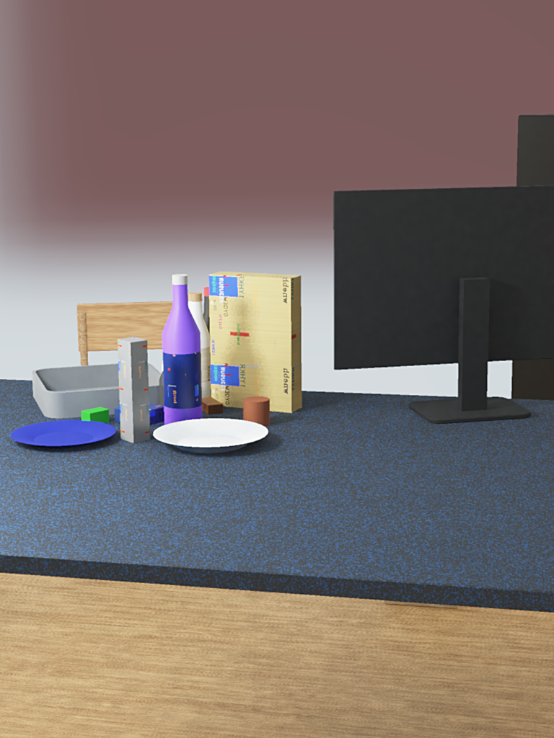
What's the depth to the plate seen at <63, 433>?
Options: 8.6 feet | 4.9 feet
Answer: 8.6 feet
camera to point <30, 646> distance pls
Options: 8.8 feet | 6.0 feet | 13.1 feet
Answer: 13.1 feet
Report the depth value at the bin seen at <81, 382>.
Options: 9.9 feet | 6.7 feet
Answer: 9.9 feet
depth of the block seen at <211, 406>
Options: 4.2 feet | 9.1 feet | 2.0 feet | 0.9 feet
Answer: 9.1 feet
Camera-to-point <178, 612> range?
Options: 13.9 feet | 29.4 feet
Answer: 13.9 feet
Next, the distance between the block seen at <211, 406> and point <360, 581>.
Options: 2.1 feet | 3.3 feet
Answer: 3.3 feet
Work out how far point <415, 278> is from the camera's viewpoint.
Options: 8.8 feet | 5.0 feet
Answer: 8.8 feet
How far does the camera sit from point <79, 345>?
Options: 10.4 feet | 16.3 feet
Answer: 16.3 feet
